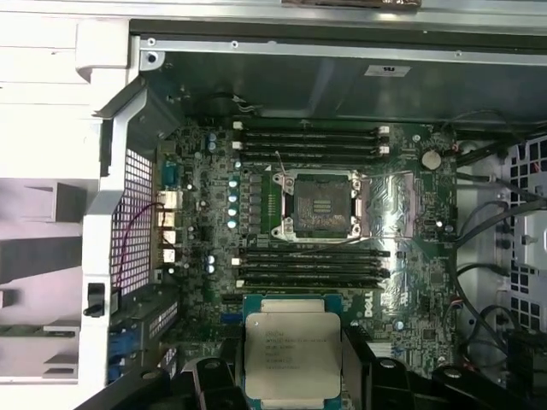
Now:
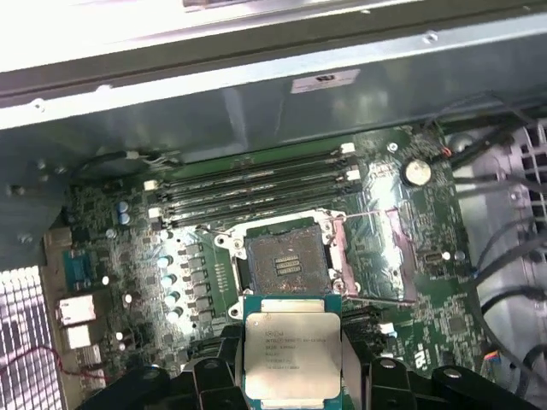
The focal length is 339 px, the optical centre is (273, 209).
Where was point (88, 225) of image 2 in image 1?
[182, 146]
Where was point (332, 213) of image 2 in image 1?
[362, 175]
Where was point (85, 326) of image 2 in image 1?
[173, 213]
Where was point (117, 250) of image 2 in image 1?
[199, 169]
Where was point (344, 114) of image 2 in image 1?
[386, 104]
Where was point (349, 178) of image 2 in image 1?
[381, 151]
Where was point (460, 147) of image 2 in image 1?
[466, 150]
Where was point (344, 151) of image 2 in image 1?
[381, 132]
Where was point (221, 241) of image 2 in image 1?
[277, 178]
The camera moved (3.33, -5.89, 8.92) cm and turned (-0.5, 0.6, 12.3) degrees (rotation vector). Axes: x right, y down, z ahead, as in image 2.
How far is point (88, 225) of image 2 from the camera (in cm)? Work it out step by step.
Same point in image 1: (182, 146)
Lens distortion: small
Corrected for the turn = (182, 146) rotated by (0.5, -0.6, -12.3) degrees = (166, 164)
Disparity in x = 166 − 88 = 78 px
Pixels from centre = 166 − 273 = -107 px
Depth = (focal length × move right − pixels from centre × move ahead) / disparity = (339 × 3.33 − (-107) × 8.92) / 78 = (1128.87 − (-954.44)) / 78 = 2083.31 / 78 = 26.7 cm
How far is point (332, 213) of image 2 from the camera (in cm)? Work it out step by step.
Same point in image 1: (362, 175)
Lens distortion: small
Corrected for the turn = (362, 175) rotated by (0.5, -0.6, -12.3) degrees = (349, 154)
Disparity in y = 154 − 213 = -59 px
Pixels from centre = 154 − 209 = -55 px
Depth = (focal length × move down − pixels from centre × move ahead) / disparity = (339 × (-5.89) − (-55) × 8.92) / (-59) = (-1996.71 − (-490.6)) / (-59) = -1506.11 / (-59) = 25.5 cm
